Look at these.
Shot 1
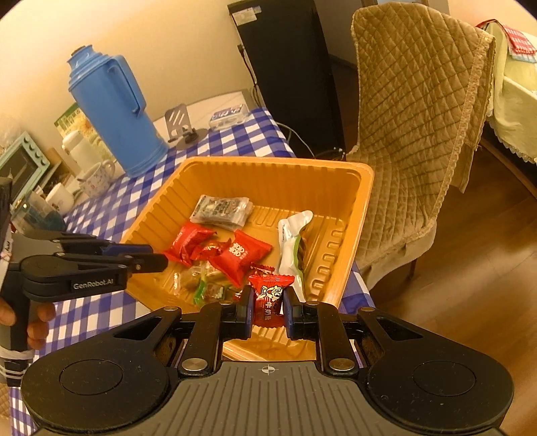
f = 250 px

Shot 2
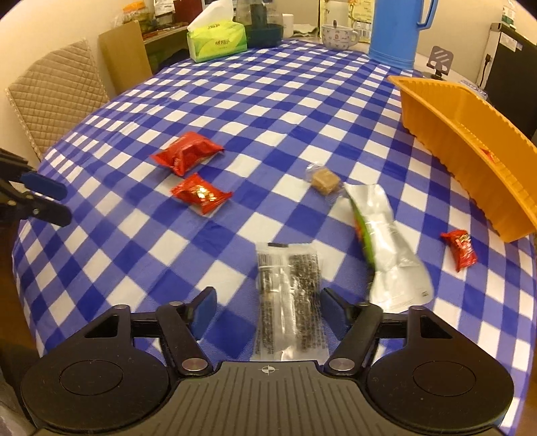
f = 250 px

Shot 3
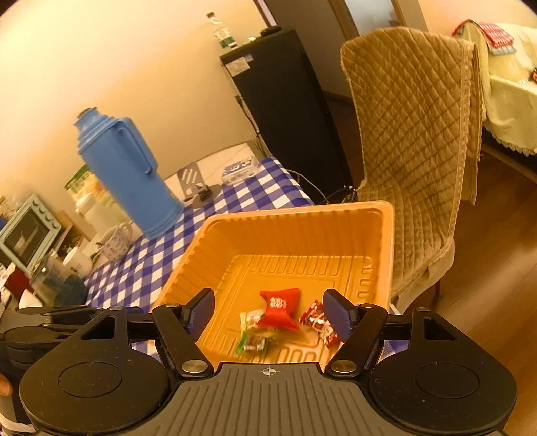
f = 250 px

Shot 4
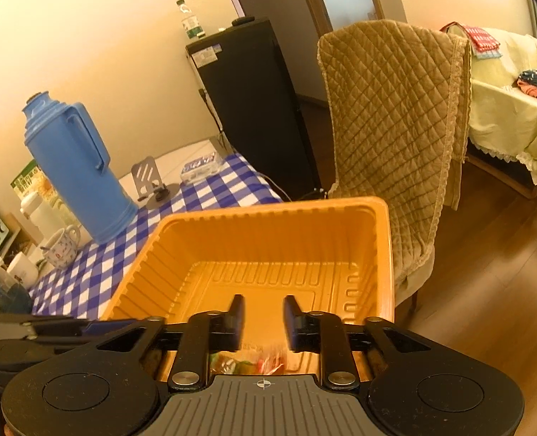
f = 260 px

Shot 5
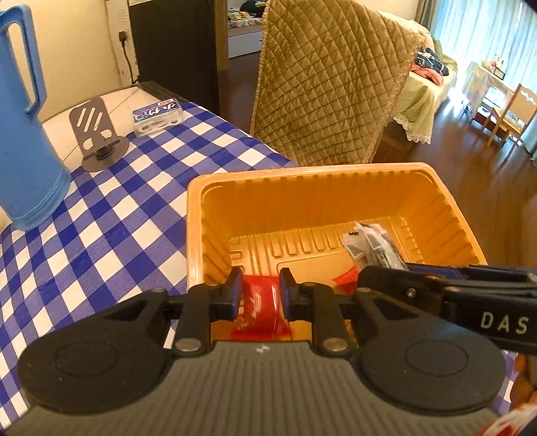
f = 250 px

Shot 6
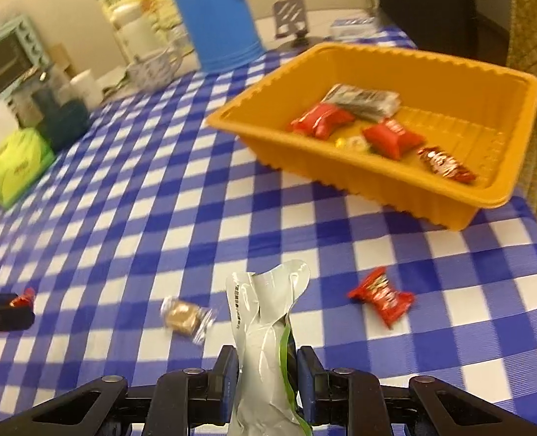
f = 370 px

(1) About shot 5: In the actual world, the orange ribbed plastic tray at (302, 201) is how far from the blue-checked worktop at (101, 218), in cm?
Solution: ~24.0 cm.
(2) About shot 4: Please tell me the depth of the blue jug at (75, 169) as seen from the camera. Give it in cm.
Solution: ~41.4 cm.
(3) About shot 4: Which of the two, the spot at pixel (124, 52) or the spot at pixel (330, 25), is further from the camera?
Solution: The spot at pixel (330, 25).
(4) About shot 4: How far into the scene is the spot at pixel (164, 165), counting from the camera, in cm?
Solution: ~71.0 cm.
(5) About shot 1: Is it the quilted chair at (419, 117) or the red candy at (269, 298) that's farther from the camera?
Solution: The quilted chair.
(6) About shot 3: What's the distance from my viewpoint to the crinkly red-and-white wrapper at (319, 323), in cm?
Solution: ~24.1 cm.
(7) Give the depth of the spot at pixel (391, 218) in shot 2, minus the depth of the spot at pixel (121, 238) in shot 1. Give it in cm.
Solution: -22.8 cm.
